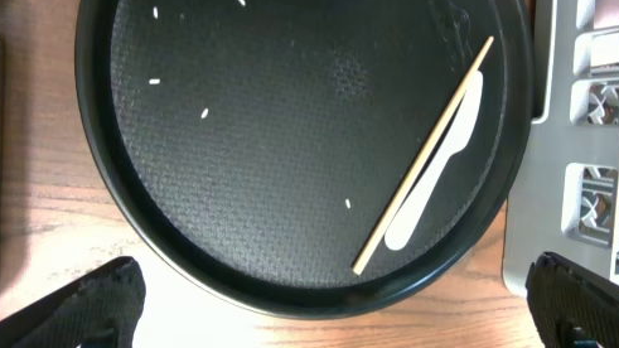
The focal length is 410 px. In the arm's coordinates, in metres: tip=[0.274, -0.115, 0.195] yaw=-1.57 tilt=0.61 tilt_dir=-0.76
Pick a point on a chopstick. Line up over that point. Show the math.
Chopstick: pixel (411, 177)
Spot straight below the gripper: (205, 174)
Error right in the picture ≈ 0.164 m
Error up in the picture ≈ -0.009 m
Picture right, in the arm's axes = (cos(yaw), sin(yaw)) = (cos(-1.57), sin(-1.57)) = (0.001, -1.000)
Picture up, in the arm's axes = (-sin(yaw), cos(yaw)) = (1.000, 0.001)
Move = error right × picture right + error up × picture up = 0.164 × (0.001, -1.000) + (-0.009) × (1.000, 0.001) = (-0.009, -0.164) m
Target = tip + move = (0.274, -0.115) + (-0.009, -0.164) = (0.265, -0.279) m
Distance to move = √((-0.009)² + (-0.164)²) = 0.164 m
Lined up to begin with (within 0.02 m)? 0.164 ≥ 0.02, so no
